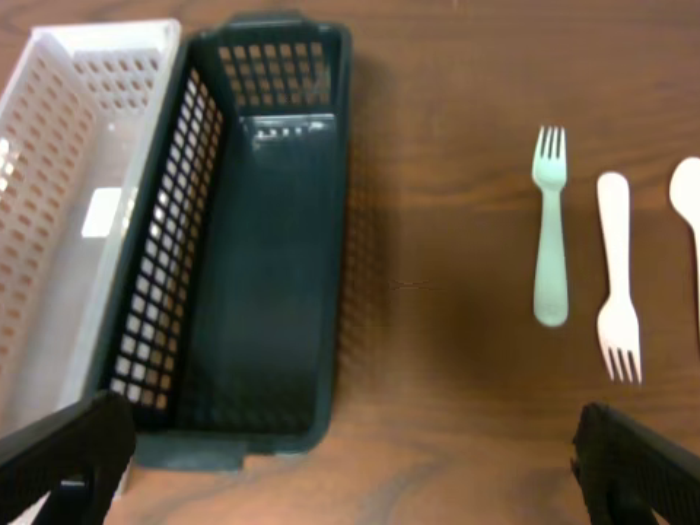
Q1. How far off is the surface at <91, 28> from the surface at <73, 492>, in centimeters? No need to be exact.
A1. 38

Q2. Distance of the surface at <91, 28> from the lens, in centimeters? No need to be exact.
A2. 35

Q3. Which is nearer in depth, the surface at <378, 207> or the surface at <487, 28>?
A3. surface at <378, 207>

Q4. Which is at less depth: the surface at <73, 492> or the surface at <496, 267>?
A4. surface at <73, 492>

